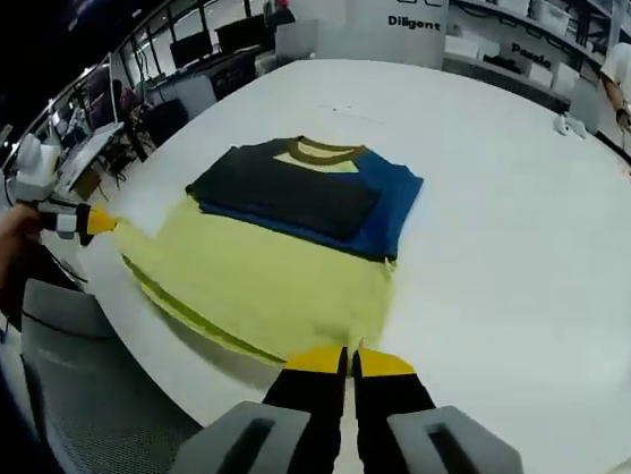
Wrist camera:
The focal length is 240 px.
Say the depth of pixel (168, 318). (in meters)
About 0.248 m.
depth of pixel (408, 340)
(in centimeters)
About 19.7 cm.
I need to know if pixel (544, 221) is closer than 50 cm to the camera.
Yes.
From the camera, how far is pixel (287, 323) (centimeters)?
About 20.8 cm.
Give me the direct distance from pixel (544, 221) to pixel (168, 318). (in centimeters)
About 55.1 cm.
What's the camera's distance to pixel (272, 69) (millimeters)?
About 1949 mm.
